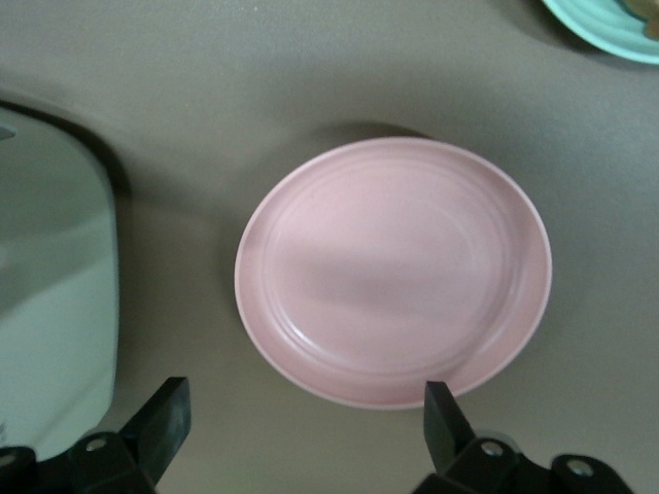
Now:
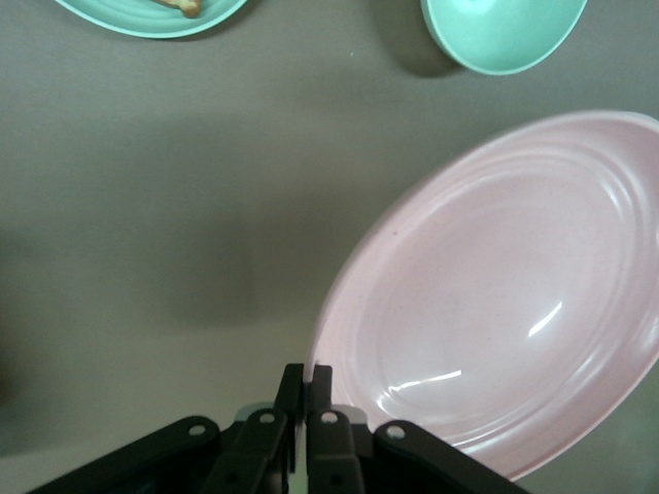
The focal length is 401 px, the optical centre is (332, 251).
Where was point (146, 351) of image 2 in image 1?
[305, 400]
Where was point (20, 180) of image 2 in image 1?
[289, 159]
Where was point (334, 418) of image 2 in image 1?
on the gripper
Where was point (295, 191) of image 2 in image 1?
[599, 298]
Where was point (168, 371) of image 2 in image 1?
[314, 428]
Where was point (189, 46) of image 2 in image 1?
[608, 75]
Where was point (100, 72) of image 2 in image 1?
[473, 64]
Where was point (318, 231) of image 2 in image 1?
[591, 351]
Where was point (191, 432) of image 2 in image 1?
on the gripper
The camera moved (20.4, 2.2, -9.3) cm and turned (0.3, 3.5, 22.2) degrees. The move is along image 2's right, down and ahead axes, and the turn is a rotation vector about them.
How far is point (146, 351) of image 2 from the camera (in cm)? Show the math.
Same point in image 1: (305, 400)
Lens distortion: small
Corrected for the turn = (305, 400) rotated by (-0.3, -3.5, -22.2) degrees = (340, 406)
Shift in x = 340 - 146 = 194 px
Pixels from centre = 340 - 332 = 8 px
Depth = (focal length * move right - pixels from centre * move ahead) / shift = (401 * 20.4 - 8 * (-9.3)) / 194 = (8180.4 - (-74.4)) / 194 = 8254.8 / 194 = 42.6 cm
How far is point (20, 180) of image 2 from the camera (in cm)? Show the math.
Same point in image 1: (289, 159)
Lens distortion: small
Corrected for the turn = (289, 159) rotated by (-0.3, -3.5, -22.2) degrees = (233, 188)
Shift in x = 233 - 20 = 213 px
Pixels from centre = 233 - 332 = -99 px
Depth = (focal length * move right - pixels from centre * move ahead) / shift = (401 * 20.4 - (-99) * (-9.3)) / 213 = (8180.4 - 920.7) / 213 = 7259.7 / 213 = 34.1 cm
